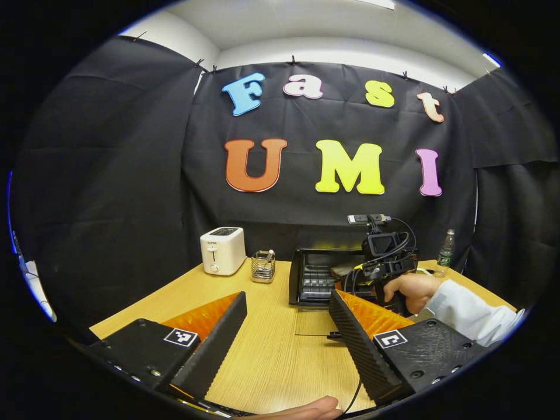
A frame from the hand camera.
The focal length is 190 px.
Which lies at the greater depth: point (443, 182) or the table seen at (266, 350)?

point (443, 182)

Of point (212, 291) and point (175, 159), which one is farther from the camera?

point (175, 159)

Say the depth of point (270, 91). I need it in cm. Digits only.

82.3

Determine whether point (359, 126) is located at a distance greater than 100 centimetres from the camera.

No.

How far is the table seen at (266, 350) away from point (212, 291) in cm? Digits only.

27.4

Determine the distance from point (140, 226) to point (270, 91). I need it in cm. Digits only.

99.3

